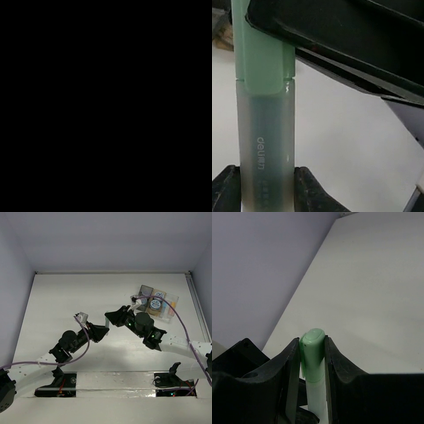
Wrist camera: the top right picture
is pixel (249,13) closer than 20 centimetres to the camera Yes
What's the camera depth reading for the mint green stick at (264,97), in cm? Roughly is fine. 13
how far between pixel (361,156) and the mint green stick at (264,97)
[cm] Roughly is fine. 44
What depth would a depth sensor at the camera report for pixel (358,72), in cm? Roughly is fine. 13
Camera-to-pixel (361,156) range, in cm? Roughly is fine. 54
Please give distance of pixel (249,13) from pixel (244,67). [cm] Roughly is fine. 2
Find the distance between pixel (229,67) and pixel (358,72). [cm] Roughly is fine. 36
